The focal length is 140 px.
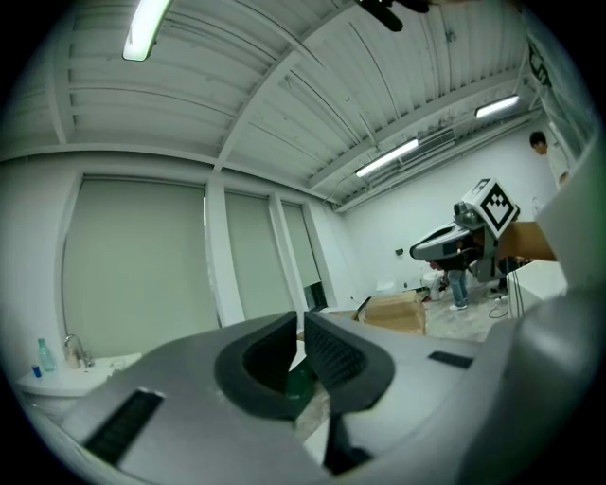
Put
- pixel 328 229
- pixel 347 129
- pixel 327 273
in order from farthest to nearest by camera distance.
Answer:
pixel 328 229, pixel 327 273, pixel 347 129

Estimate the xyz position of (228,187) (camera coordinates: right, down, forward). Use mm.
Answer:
(-1020, -765, 1774)

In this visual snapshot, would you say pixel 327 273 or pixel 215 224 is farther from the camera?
pixel 327 273

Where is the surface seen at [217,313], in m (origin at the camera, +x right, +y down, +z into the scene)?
(-0.878, 0.729, 1.259)

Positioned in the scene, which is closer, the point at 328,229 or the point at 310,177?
the point at 310,177

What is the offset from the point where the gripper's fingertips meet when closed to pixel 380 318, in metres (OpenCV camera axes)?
(0.759, 0.704, 1.109)

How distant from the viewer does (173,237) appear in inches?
45.80

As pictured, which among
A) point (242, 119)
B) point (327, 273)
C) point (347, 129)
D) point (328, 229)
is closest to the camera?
point (242, 119)

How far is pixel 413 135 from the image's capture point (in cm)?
180.6

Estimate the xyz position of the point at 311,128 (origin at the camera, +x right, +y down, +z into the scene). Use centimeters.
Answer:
(10.8, -148.0, 156.4)

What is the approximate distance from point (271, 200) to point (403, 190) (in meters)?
3.00

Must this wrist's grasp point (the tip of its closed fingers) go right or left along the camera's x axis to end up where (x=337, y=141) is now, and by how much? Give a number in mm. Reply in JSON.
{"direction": "right", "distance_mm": 521}

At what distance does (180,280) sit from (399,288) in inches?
156.32

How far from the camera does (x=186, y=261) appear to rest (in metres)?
1.20

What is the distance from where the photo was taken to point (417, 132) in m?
1.71

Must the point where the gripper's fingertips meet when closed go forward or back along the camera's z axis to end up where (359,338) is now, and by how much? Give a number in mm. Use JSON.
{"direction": "back", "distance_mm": 49}

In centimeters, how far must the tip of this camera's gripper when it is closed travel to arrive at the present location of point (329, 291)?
260.4

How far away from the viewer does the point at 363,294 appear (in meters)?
3.27

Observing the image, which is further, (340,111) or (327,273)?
(327,273)

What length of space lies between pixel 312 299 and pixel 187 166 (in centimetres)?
283.0

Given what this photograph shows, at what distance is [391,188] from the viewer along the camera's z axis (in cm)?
302.0

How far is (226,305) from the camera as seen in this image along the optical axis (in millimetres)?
1235

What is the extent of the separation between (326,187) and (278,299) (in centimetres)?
246.9

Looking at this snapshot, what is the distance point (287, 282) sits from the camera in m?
2.03

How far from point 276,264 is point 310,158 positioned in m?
1.76

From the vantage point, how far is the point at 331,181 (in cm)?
285.4

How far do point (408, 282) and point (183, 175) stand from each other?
14.601 feet
